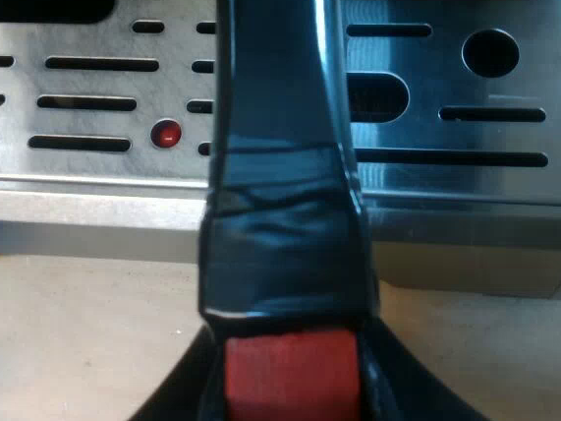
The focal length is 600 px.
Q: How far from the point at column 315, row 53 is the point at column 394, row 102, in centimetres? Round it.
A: about 11 centimetres
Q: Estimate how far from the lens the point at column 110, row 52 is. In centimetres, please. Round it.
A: about 22 centimetres
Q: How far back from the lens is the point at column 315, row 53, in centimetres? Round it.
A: about 10 centimetres
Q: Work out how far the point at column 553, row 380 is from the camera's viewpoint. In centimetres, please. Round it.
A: about 23 centimetres
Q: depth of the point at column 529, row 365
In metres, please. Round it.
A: about 0.23 metres
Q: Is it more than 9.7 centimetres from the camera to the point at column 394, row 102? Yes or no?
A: yes
